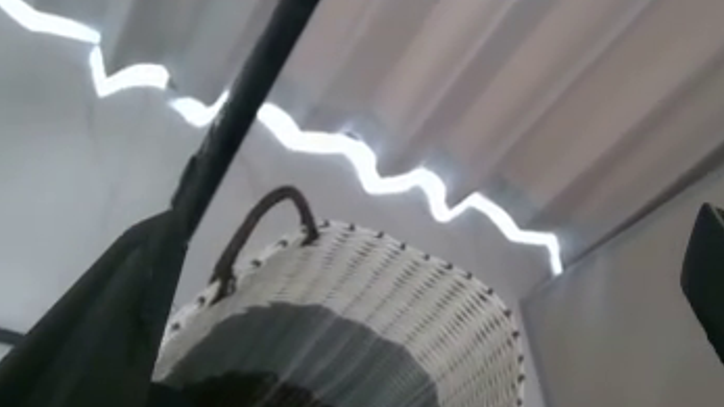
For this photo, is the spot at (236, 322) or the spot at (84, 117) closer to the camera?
The nearer one is the spot at (236, 322).
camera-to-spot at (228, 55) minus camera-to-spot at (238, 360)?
By about 44.8 cm.
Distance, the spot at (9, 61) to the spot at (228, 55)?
Roughly 37.1 cm in a straight line.
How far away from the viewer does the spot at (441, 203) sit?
157.0 cm or so.
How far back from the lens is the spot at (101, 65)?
Maybe 127.1 cm.
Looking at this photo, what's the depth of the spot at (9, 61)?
It's about 117.6 cm away.
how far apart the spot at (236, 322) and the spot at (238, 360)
Estimated: 10.2 cm.
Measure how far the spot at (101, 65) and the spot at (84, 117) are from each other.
~13.6 cm
